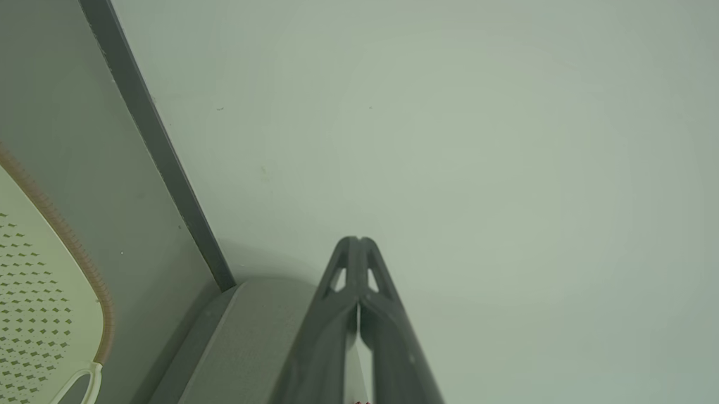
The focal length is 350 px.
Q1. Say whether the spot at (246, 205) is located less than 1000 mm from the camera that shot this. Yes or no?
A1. yes

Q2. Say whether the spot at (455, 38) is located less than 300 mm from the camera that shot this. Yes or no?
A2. no

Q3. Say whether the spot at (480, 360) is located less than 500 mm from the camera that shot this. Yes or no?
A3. no

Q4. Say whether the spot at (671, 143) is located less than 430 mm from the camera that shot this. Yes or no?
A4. no

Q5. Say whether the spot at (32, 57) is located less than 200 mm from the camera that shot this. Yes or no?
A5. no

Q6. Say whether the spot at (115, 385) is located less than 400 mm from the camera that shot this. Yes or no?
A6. no

